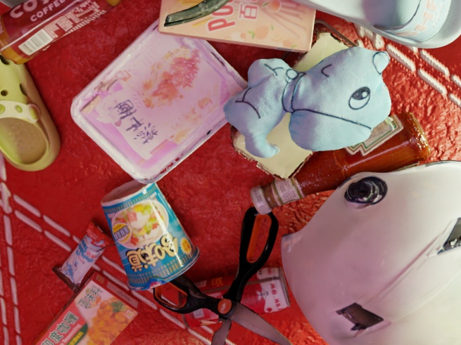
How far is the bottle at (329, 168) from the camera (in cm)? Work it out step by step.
Endpoints: (250, 191), (425, 134)
Physical span ≈ 21.2 cm
Apparent span = √((425 - 250)² + (191 - 134)²) = 184 px
Focal length ≈ 650 px
Depth = focal length × physical span / apparent span = 650 × 21.2 / 184 = 74.9 cm
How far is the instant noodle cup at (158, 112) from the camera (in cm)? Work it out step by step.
Endpoints: (105, 153), (216, 50)
Physical span ≈ 17.3 cm
Apparent span = √((216 - 105)² + (153 - 50)²) = 151 px
Depth = focal length × physical span / apparent span = 650 × 17.3 / 151 = 74.5 cm
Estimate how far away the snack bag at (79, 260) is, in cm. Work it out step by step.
Endpoints: (103, 232), (63, 281)
Physical span ≈ 8.2 cm
Apparent span = √((103 - 63)² + (281 - 232)²) = 63 px
Depth = focal length × physical span / apparent span = 650 × 8.2 / 63 = 84.6 cm
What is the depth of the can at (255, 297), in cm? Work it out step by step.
Endpoints: (184, 315), (288, 295)
Physical span ≈ 13.3 cm
Apparent span = √((288 - 184)² + (315 - 295)²) = 106 px
Depth = focal length × physical span / apparent span = 650 × 13.3 / 106 = 81.6 cm
